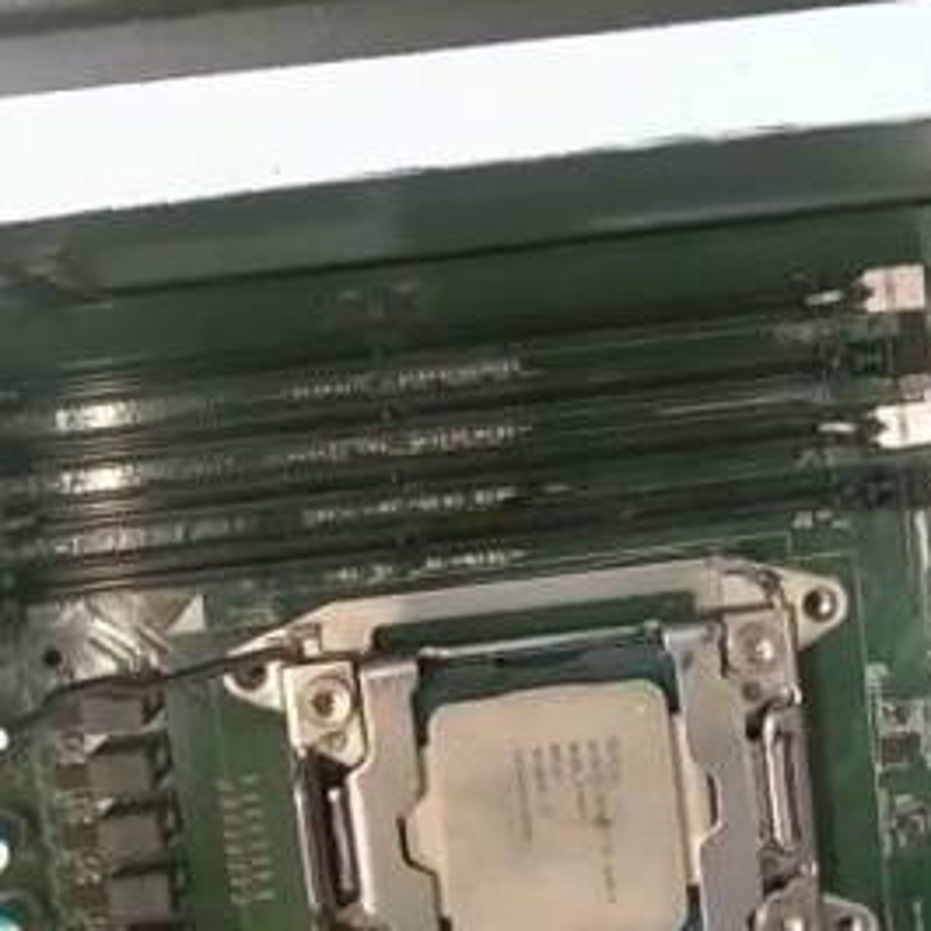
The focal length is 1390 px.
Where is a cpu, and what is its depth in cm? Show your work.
Position in the image: (558, 817)
Endpoints: (408, 835), (679, 802)
Apparent span = √((679 − 408)² + (835 − 802)²) = 273 px
Actual span ≈ 4.4 cm
Distance = focal length × actual span ÷ apparent span = 1390 × 4.4 ÷ 273 = 22.4 cm
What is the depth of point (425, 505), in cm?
22.8
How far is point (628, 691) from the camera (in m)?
0.224
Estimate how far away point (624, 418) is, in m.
0.227
